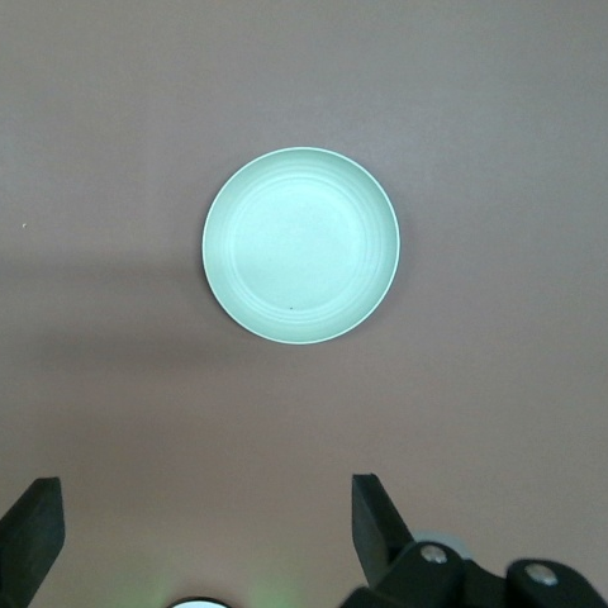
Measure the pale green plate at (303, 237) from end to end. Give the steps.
Actual size: about 22.4 cm
Endpoints: (300, 148), (300, 343)
Size in pixels = 343 - 148 = 195 px
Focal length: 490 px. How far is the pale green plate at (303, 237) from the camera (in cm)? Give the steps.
Distance from the camera = focal length * actual size / size in pixels = 490 * 22.4 / 195 = 56.3 cm
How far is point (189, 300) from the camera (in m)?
0.601
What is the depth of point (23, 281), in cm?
60.8
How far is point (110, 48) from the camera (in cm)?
54.7
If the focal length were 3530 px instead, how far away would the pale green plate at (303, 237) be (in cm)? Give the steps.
Distance from the camera = focal length * actual size / size in pixels = 3530 * 22.4 / 195 = 405.5 cm
